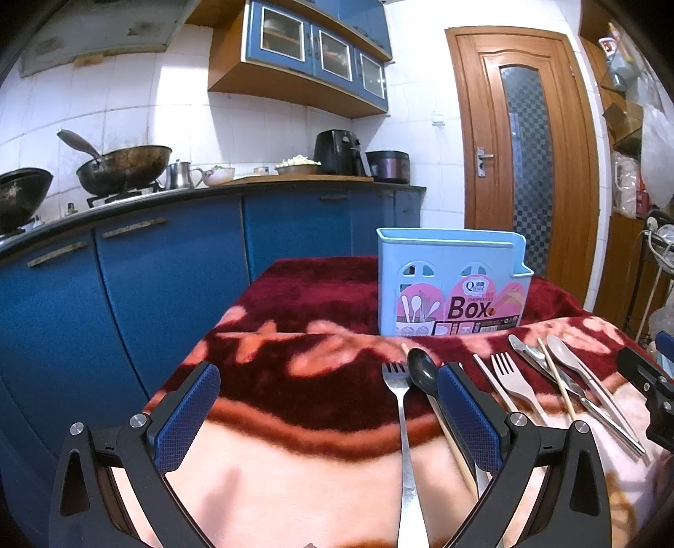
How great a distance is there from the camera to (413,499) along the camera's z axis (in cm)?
10.1

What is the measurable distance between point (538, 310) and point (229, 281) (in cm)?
67.2

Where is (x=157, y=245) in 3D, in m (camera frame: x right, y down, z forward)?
(-0.378, -0.095, 0.470)

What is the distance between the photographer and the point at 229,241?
0.61 metres

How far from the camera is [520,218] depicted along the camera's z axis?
1151mm

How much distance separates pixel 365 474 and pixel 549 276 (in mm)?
1606

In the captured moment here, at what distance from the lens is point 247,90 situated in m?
0.92

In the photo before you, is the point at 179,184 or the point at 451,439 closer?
the point at 451,439

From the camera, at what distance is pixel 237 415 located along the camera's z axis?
17.0 centimetres

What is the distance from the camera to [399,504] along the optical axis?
0.10m

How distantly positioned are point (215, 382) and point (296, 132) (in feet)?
4.90

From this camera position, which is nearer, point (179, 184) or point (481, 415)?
point (481, 415)

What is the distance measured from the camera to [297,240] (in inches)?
31.21

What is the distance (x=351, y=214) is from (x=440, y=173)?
0.82 metres

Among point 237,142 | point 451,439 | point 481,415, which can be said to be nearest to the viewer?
point 481,415

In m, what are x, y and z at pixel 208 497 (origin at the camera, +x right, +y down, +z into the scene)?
(-0.072, 0.121, 0.102)

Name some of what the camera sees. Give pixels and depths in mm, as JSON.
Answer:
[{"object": "dark spoon", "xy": [423, 373], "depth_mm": 175}, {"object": "metal fork", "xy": [400, 405], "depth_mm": 168}, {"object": "pink plastic fork", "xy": [516, 386], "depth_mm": 164}]

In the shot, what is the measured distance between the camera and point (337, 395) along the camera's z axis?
191mm
